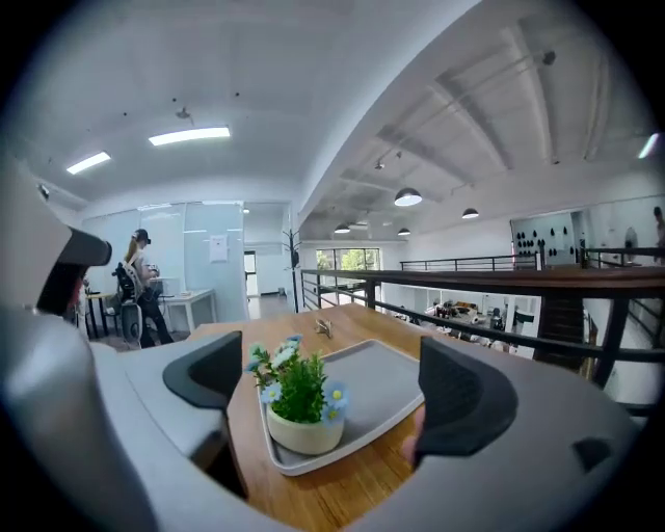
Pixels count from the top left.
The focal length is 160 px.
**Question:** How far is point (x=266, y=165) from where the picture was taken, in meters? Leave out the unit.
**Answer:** 2.85

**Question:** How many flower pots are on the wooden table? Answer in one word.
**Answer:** One

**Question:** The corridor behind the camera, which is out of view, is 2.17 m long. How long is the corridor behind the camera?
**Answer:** The corridor behind the camera is 2.17 m long.

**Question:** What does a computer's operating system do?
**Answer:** It manages the computer's hardware and lets other programs run on it.

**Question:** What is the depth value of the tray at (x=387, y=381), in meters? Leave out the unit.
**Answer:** 0.30

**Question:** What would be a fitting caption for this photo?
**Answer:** A gripper reaches towards a small plant on a table in a bright upstairs workspace.

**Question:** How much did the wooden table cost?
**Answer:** The photo can't show what the table cost, so I can't tell.

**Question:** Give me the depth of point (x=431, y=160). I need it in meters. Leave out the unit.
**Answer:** 3.29

